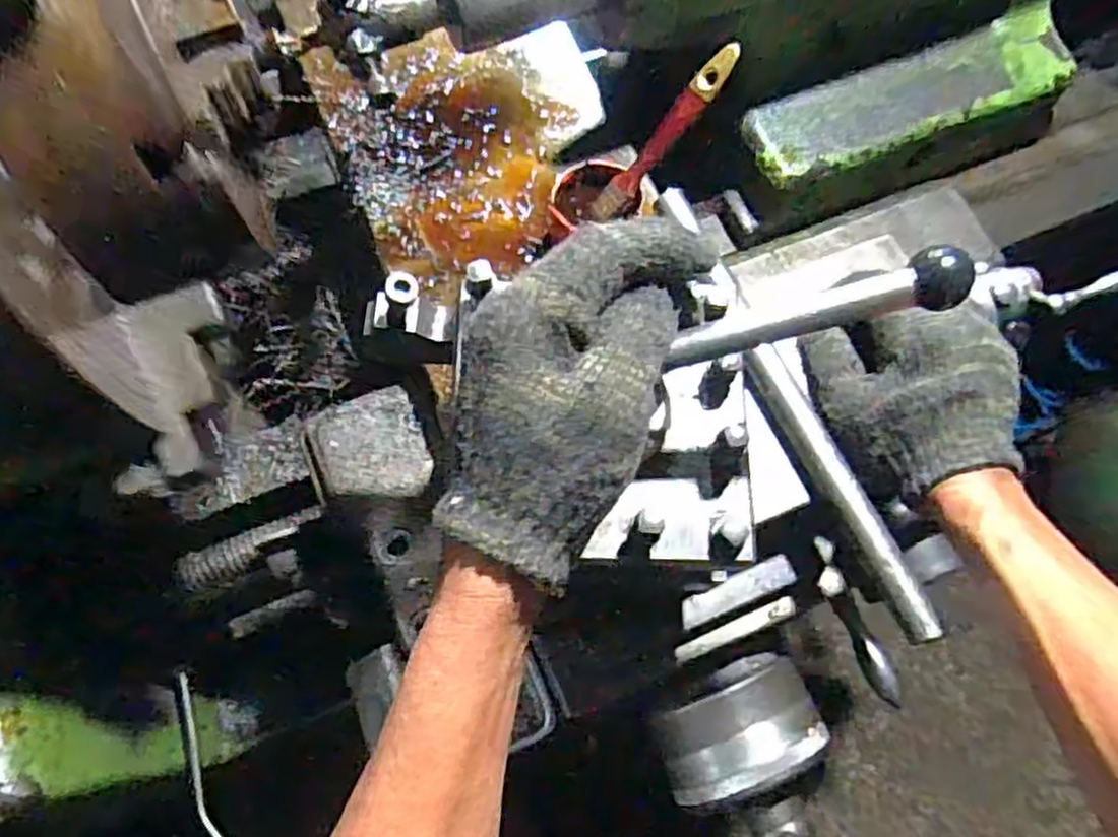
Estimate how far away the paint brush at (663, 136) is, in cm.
50.1
